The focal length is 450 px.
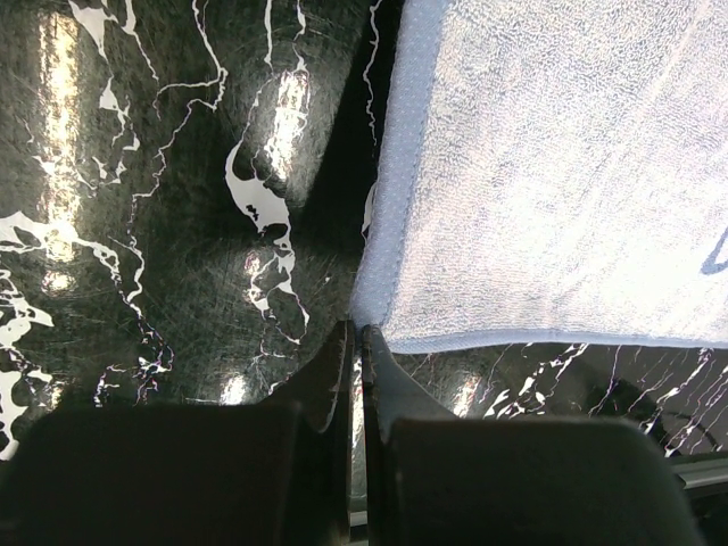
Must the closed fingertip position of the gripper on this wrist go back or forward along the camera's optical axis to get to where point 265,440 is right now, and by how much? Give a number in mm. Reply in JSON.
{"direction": "back", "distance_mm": 107}

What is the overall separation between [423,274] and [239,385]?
96 mm

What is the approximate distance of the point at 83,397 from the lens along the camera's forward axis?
175mm

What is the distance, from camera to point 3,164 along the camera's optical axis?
13.1 centimetres

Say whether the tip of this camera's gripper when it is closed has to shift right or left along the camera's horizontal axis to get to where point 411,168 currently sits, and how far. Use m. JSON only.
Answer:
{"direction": "right", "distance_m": 0.020}

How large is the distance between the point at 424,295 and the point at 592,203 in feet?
0.311

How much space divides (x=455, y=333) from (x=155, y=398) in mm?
141

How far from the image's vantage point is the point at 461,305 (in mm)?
215

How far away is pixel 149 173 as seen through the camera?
5.72 inches

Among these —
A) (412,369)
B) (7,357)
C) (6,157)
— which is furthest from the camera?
(7,357)

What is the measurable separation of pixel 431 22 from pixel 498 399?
21.1cm

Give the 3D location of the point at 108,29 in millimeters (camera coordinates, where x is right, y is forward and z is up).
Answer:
(-73, 124, 70)

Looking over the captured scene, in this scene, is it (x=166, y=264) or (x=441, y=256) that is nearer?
(x=166, y=264)

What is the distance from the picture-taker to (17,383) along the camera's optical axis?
0.164 meters

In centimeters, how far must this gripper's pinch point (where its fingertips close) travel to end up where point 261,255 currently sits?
5.3

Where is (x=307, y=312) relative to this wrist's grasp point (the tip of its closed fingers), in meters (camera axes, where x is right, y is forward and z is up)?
(-0.023, 0.044, 0.004)

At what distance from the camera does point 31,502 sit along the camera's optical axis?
0.029m

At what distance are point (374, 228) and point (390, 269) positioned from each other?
2.0cm

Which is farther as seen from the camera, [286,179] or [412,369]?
[286,179]

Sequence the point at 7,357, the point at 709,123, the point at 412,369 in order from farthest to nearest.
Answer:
1. the point at 709,123
2. the point at 7,357
3. the point at 412,369

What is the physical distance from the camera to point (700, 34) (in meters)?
0.187

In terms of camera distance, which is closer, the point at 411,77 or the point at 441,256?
the point at 411,77

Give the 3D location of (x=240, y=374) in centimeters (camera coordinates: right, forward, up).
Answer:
(-5.6, 19.6, -4.3)

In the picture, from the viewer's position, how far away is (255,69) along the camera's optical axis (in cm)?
14.1

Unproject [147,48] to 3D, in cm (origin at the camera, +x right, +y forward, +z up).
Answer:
(-6.4, 12.9, 6.7)

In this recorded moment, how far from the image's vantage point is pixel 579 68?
17.6 centimetres
